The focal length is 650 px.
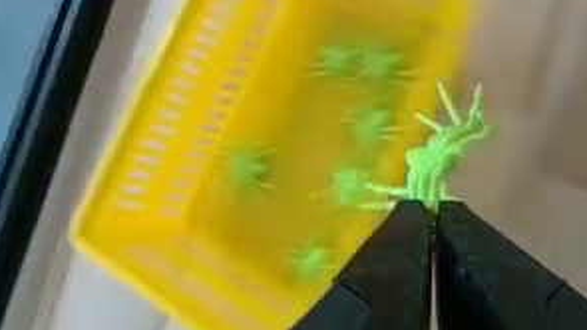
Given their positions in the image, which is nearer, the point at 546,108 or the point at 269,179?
the point at 546,108

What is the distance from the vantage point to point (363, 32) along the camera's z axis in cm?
28.3

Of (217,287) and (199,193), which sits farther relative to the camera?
(199,193)

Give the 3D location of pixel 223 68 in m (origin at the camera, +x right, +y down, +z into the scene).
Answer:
(-0.030, -0.044, 0.294)

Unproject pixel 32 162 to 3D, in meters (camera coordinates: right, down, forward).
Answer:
(-0.135, -0.002, 0.359)

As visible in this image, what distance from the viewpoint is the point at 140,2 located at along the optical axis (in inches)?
13.80

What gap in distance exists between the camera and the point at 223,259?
29.8 cm

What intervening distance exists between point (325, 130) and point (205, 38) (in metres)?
0.07

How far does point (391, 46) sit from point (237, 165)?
9.0cm

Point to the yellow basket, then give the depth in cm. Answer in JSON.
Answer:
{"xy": [267, 165], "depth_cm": 29.9}

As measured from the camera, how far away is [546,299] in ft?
0.23

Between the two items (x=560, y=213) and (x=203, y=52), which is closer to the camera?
(x=560, y=213)

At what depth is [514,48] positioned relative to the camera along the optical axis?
254 mm

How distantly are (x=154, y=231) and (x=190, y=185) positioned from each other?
2.6cm

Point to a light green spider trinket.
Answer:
[444,150]

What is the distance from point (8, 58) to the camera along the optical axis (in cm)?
153.9

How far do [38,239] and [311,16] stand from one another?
0.19 metres

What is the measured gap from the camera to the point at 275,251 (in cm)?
29.2

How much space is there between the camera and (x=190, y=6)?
26.7 cm
